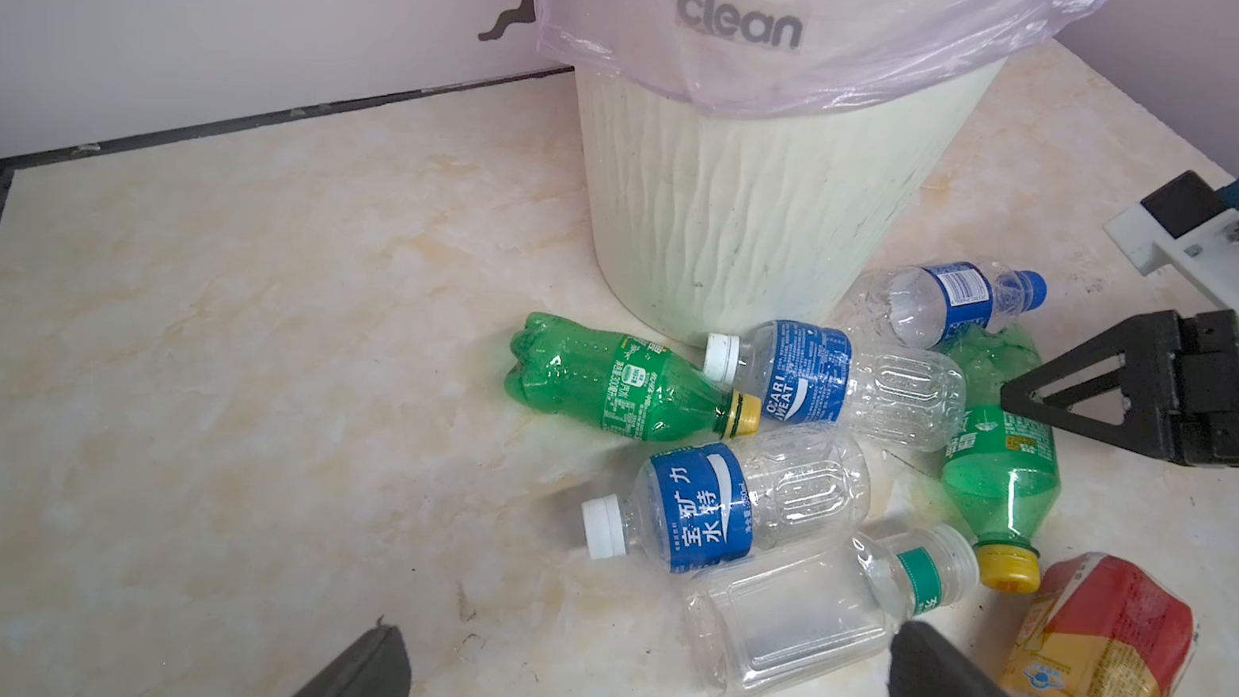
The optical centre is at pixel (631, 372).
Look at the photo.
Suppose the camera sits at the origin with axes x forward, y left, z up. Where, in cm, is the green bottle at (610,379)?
(31.8, 1.9, -1.3)
